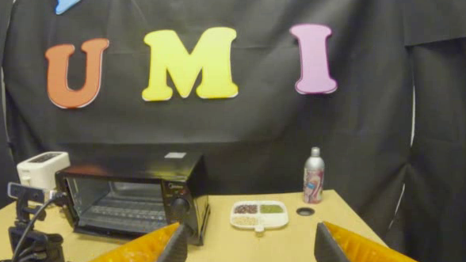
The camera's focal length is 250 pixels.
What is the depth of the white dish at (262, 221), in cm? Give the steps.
True size ≈ 15.9 cm
Edges: (230, 216), (288, 216)
Apparent size = 288 - 230 = 58 px
Depth = focal length · true size / apparent size = 250 · 15.9 / 58 = 68.5 cm
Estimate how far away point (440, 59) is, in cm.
70.2
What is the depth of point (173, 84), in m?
0.863
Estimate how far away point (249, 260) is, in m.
0.473
